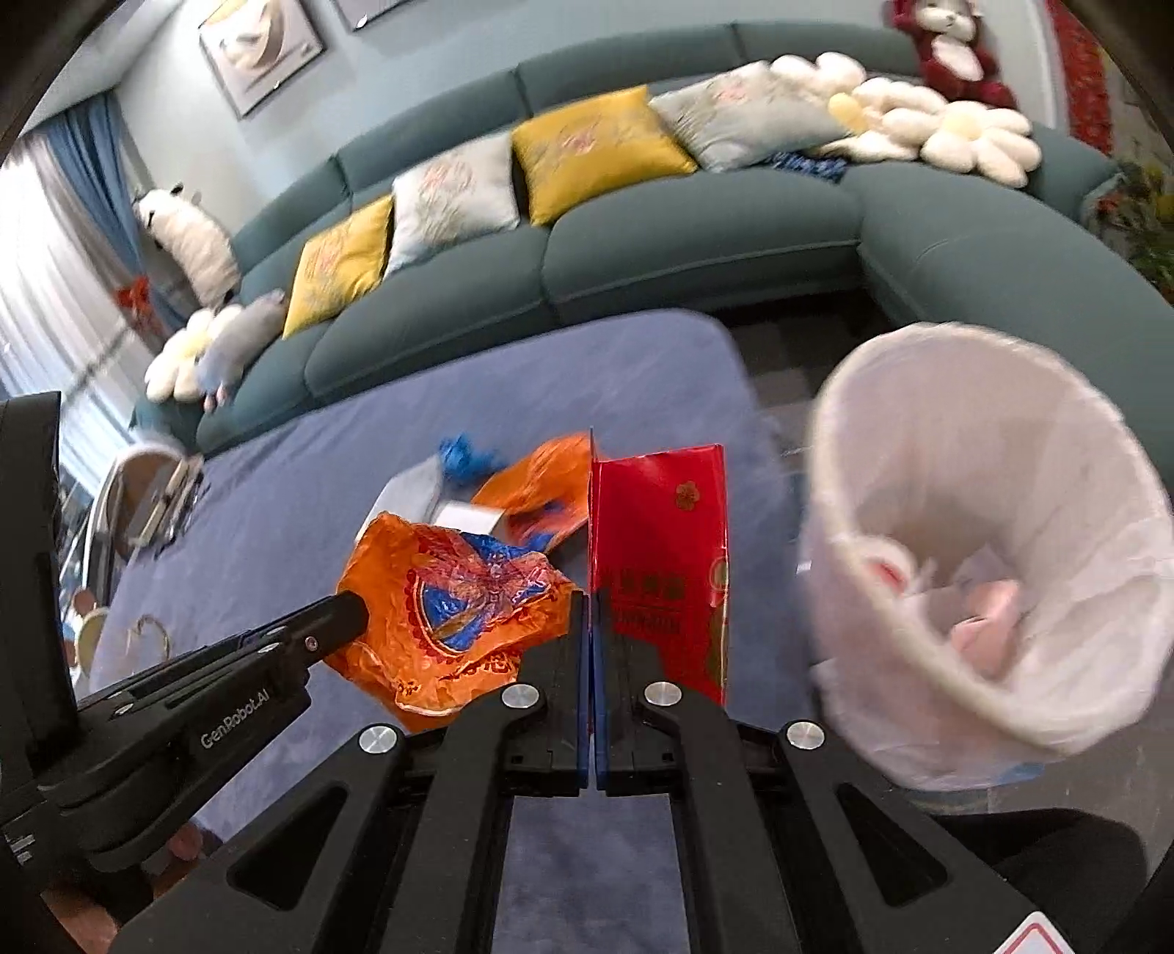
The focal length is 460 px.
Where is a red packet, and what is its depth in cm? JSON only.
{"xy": [658, 508], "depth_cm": 13.8}
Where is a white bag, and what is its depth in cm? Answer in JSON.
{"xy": [955, 439], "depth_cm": 25.5}
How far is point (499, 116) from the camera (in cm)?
106.3
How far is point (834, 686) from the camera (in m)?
0.190
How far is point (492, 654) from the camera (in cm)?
15.6
